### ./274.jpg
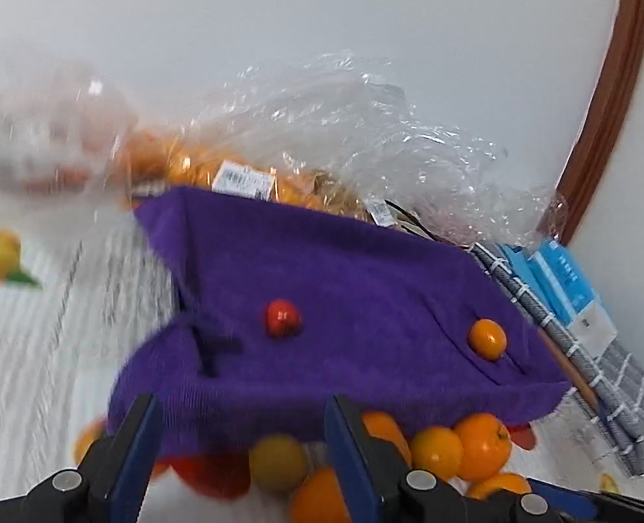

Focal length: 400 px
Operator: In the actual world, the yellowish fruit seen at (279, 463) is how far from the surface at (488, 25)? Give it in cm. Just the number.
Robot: 62.4
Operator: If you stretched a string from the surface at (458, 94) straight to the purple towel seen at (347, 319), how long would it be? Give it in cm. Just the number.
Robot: 42.8
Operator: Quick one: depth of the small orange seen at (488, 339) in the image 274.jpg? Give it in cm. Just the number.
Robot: 32.2
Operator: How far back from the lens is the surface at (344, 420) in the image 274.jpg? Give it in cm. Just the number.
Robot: 10.2
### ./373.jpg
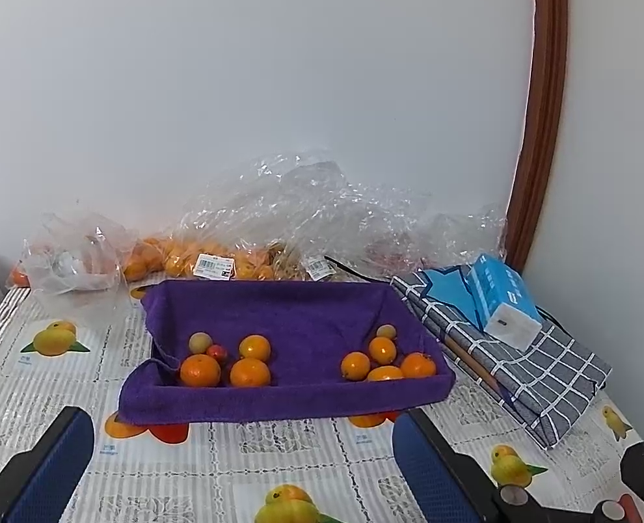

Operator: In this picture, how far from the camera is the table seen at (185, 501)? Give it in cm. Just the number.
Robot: 26.7
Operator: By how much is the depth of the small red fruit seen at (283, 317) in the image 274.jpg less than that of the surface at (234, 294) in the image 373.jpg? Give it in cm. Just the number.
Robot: 28.8
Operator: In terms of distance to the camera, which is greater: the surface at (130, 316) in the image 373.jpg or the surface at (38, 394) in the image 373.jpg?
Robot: surface at (130, 316) in the image 373.jpg
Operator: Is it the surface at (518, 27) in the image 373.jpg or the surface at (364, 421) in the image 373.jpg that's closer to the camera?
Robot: surface at (364, 421) in the image 373.jpg
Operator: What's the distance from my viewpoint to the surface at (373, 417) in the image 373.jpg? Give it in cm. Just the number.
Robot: 40.0
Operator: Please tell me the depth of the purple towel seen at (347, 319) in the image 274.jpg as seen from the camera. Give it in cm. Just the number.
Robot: 29.7
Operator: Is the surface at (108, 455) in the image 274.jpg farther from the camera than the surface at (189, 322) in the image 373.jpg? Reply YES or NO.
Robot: NO
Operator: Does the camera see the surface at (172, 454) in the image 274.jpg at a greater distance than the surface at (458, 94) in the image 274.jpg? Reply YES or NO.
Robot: NO
